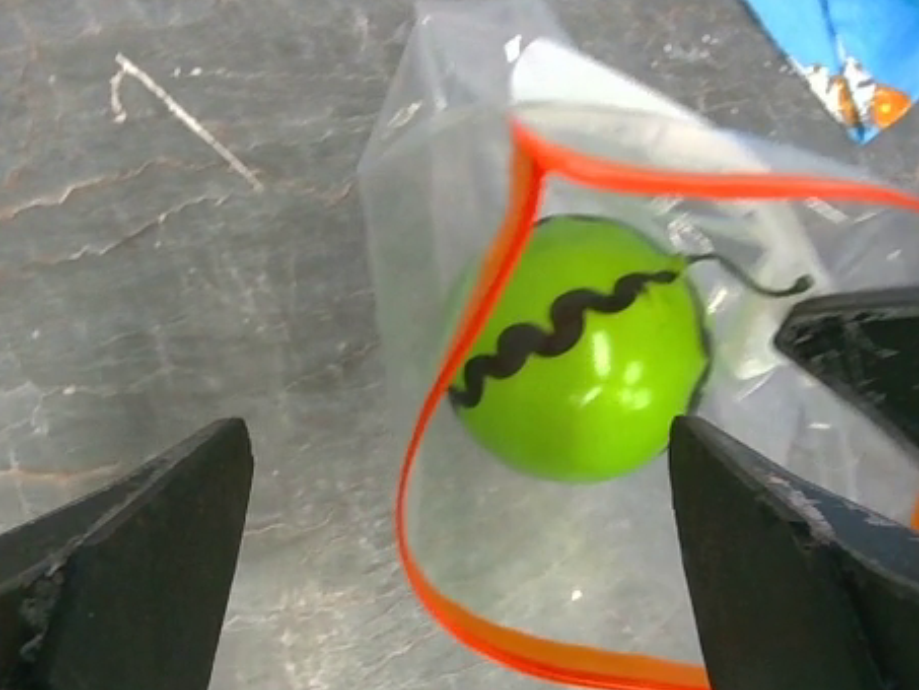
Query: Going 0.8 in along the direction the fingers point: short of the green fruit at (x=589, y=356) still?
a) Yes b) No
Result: a
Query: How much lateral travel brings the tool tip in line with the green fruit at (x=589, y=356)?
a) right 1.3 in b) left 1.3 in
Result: a
